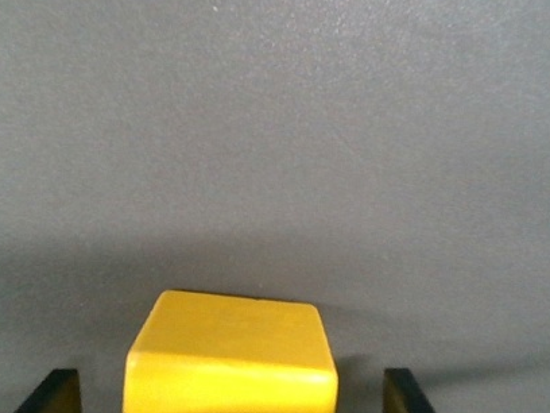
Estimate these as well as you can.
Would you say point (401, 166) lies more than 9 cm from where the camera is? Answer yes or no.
Yes.

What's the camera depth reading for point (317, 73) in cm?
About 15.9 cm.

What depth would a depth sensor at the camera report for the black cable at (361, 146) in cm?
I can't spot any black cable.

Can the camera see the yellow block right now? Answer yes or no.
Yes.

